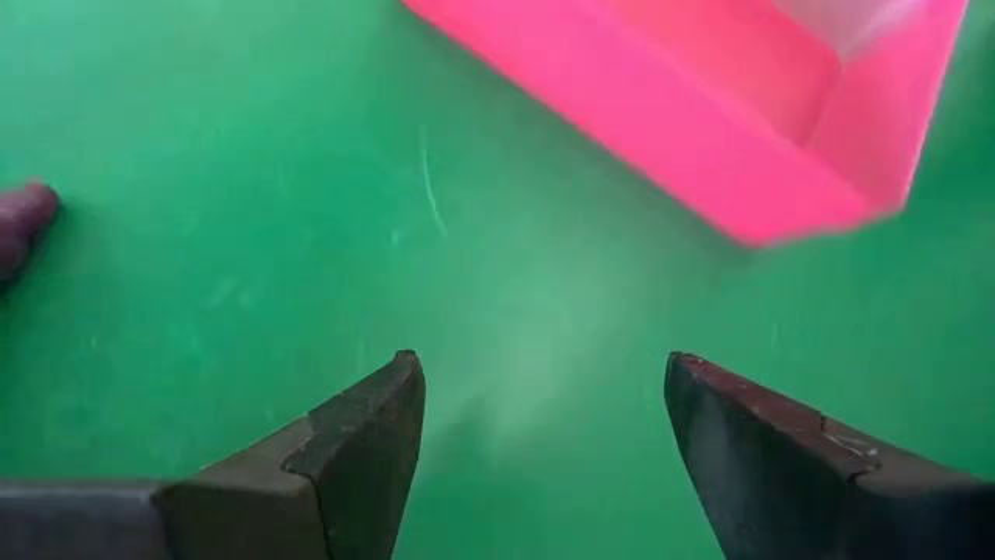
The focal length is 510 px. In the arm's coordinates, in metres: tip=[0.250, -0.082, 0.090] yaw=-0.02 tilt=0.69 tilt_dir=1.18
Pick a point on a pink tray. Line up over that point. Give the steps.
Pink tray: pixel (706, 119)
Going straight down, the gripper lands at: (458, 400)
Gap right in the image ≈ 0.088 m
Gap up in the image ≈ 0.109 m
Image right, in the arm's axes = (cos(yaw), sin(yaw)) = (cos(-0.02), sin(-0.02)) = (1.000, -0.020)
Image up, in the arm's axes = (-sin(yaw), cos(yaw)) = (0.020, 1.000)
Move = gap right * image right + gap up * image up = 0.088 * (1.000, -0.020) + 0.109 * (0.020, 1.000) = (0.090, 0.107) m
New position = tip + move = (0.250, -0.082) + (0.090, 0.107) = (0.340, 0.025) m
Distance to move = sqrt(0.090^2 + 0.107^2) = 0.140 m
Already lined up (within 0.02 m)? 0.140 >= 0.02, so no
